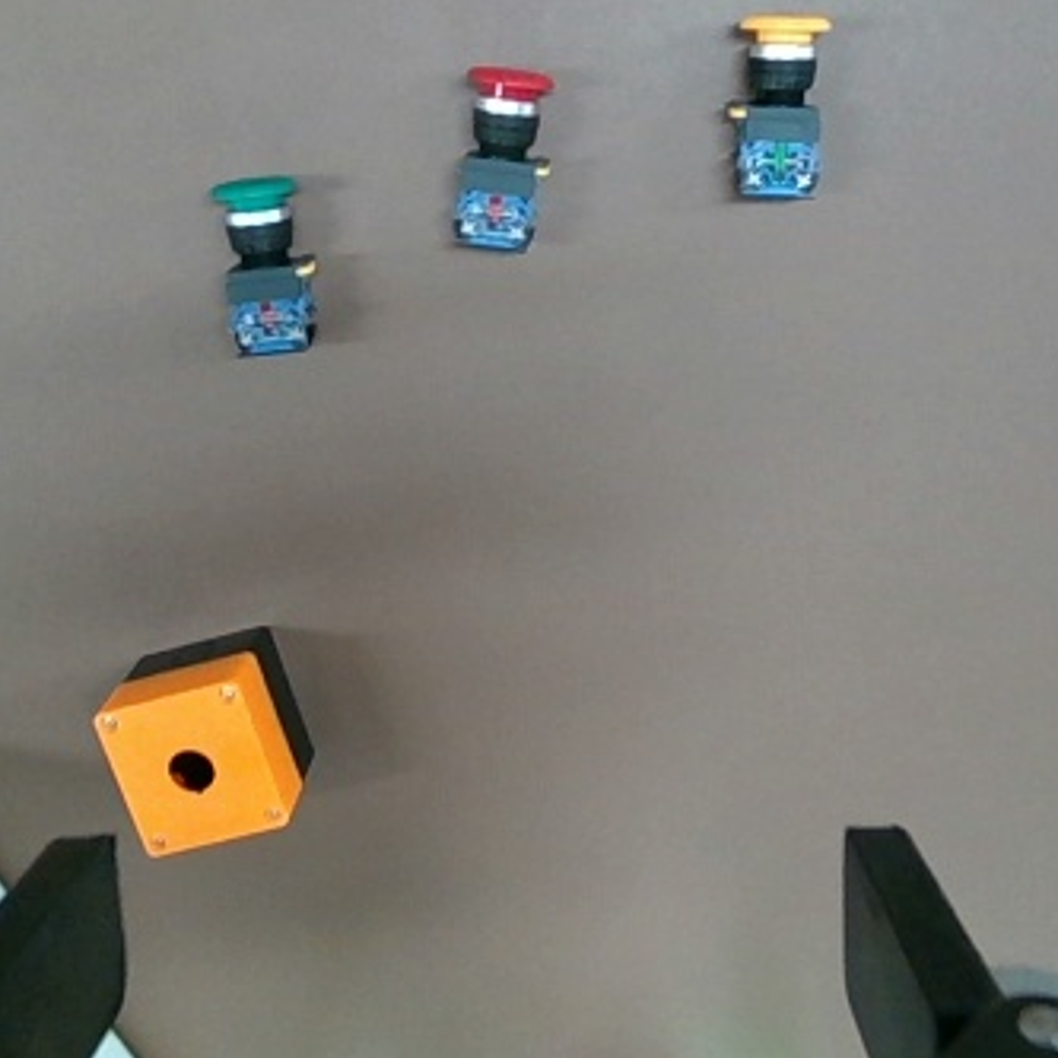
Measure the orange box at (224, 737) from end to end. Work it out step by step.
Physical size ≈ 9.1 cm
Opposite edges: (114, 775), (301, 712)
Size in pixels = sqrt((301 - 114)^2 + (775 - 712)^2) = 197 px
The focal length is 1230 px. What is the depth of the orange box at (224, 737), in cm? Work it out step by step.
Distance from the camera = focal length * physical size / size in pixels = 1230 * 9.1 / 197 = 56.8 cm
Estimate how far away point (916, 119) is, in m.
0.555
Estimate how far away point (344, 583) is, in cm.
61.5
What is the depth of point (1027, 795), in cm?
64.2
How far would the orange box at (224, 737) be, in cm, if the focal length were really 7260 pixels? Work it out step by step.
Distance from the camera = focal length * physical size / size in pixels = 7260 * 9.1 / 197 = 335.4 cm
